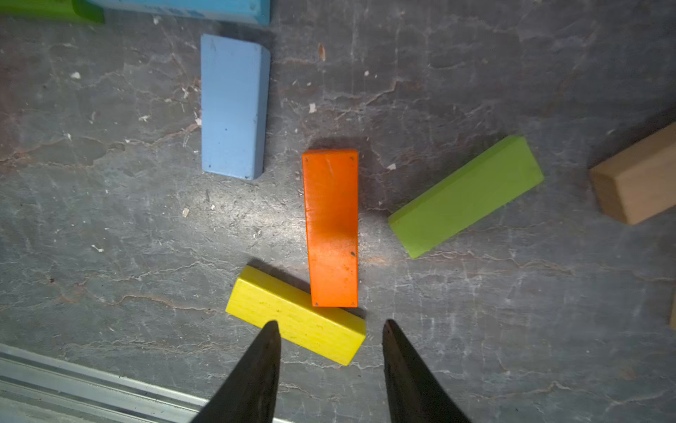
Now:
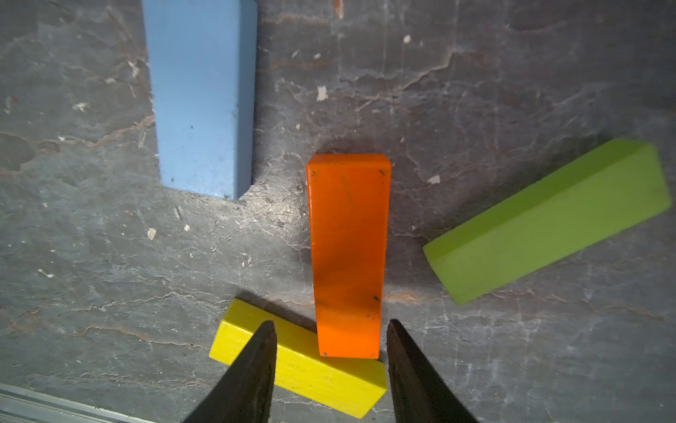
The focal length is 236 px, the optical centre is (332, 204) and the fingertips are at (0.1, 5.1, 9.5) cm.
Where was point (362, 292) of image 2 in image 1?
[342, 249]
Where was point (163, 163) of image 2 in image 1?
[204, 154]
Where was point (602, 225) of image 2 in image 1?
[501, 193]
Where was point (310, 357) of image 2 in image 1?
[305, 308]
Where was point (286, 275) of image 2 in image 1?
[286, 244]
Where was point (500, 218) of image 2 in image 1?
[436, 191]
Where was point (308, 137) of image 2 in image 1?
[303, 138]
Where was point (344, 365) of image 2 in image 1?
[331, 314]
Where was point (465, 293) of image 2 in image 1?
[416, 249]
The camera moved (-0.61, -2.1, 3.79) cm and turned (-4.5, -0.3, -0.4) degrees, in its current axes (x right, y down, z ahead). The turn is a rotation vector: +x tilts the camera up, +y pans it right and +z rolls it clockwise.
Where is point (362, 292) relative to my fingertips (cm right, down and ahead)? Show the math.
In image 1: (342, 249)
Lens distortion: small
Corrected for the turn = (342, 249) rotated by (4.5, 0.3, 0.4) degrees = (343, 230)
Parallax in y = 230 − 292 = -62 px
Pixels from centre = 230 − 204 = 26 px
Depth = (focal length × move down − pixels from centre × move ahead) / parallax = (236 × (-2.1) − 26 × 3.79) / (-62) = (-495.6 − 98.54) / (-62) = -594.14 / (-62) = 9.6 cm
Right of the camera ≈ 1.2 cm
Down from the camera ≈ 3.3 cm
From the fingertips = (right, down, depth) − fingertips = (1.2, 3.3, 9.6) − (0.1, 5.1, 9.5) = (1.1, -1.8, 0.1) cm
Between the fingers? maybe
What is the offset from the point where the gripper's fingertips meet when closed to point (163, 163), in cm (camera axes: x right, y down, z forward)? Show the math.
In image 1: (204, 154)
Lens distortion: small
Corrected for the turn = (204, 154) rotated by (4.5, 0.3, 0.4) degrees = (203, 134)
Parallax in x = 203 − 163 = 40 px
Pixels from centre = 203 − 332 = -129 px
Depth = (focal length × move right − pixels from centre × move ahead) / parallax = (236 × (-0.61) − (-129) × 3.79) / 40 = (-143.96 − (-488.91)) / 40 = 344.95 / 40 = 8.6 cm
Right of the camera = (x − centre x) × depth / focal length = (163 − 332) × 8.6 / 236 = -6.2 cm
Down from the camera = (y − centre y) × depth / focal length = (163 − 204) × 8.6 / 236 = -1.5 cm
From the fingertips = (right, down, depth) − fingertips = (-6.2, -1.5, 8.6) − (0.1, 5.1, 9.5) = (-6.3, -6.6, -0.9) cm
Between the fingers? no
